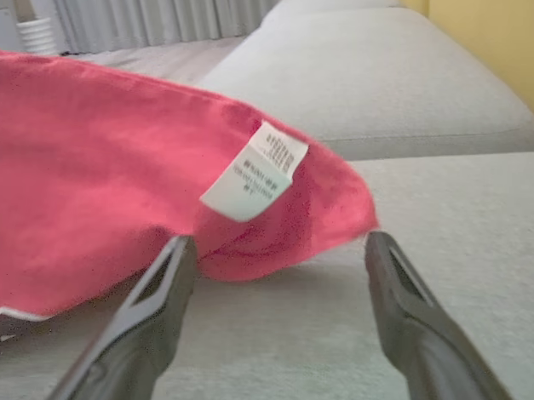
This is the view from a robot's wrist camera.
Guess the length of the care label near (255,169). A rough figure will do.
It comes to about 5 centimetres.

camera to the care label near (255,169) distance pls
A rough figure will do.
It's 18 centimetres away.

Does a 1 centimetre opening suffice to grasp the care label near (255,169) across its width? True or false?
false

